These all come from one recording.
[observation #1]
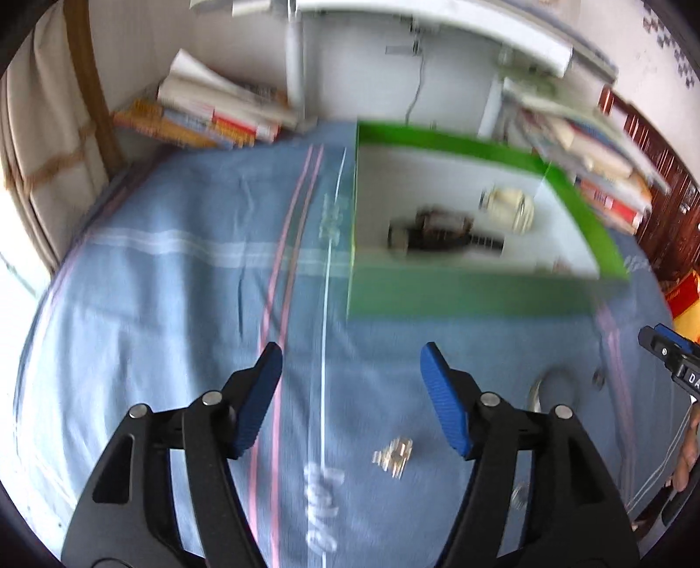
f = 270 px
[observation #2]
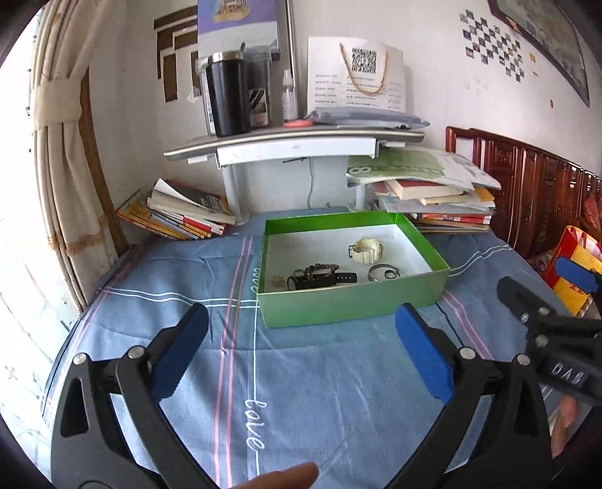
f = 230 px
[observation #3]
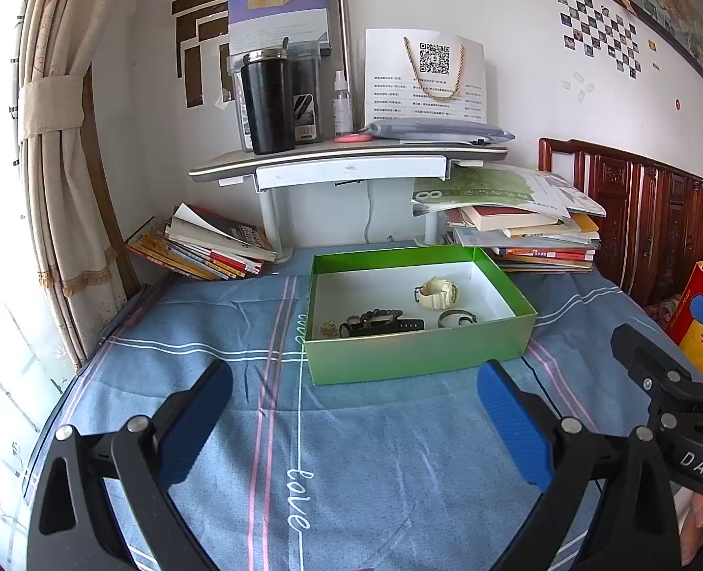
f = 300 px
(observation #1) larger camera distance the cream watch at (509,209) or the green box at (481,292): The cream watch.
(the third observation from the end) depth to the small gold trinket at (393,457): 0.14 m.
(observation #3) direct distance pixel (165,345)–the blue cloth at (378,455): 0.36 m.
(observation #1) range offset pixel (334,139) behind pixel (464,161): 0.10 m.
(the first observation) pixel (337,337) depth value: 0.20 m.
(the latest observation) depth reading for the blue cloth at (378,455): 0.26 m.
